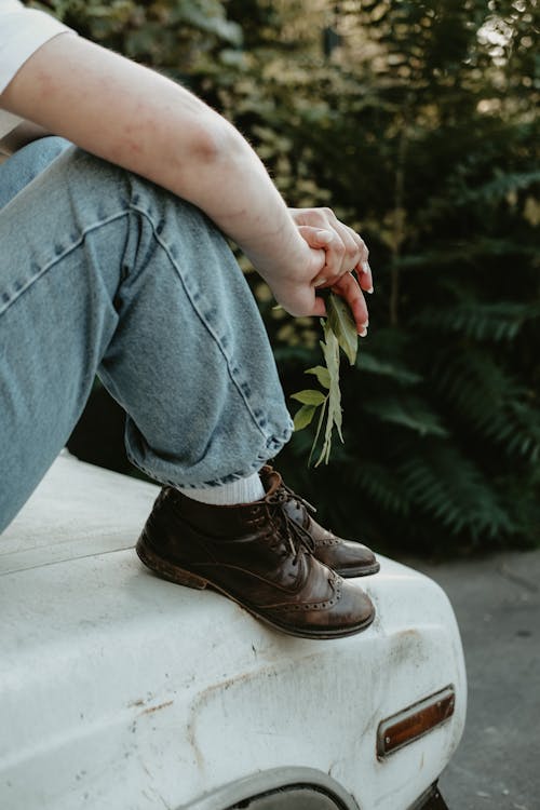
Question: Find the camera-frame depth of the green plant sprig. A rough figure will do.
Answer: 5 ft

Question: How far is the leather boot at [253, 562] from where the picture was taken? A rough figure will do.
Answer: 5 ft

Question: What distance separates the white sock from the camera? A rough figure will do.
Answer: 5 ft

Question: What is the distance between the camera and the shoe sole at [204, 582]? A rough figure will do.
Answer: 5 ft

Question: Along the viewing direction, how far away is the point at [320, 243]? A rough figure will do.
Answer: 5 ft

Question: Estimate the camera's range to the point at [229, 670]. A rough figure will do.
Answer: 4 ft

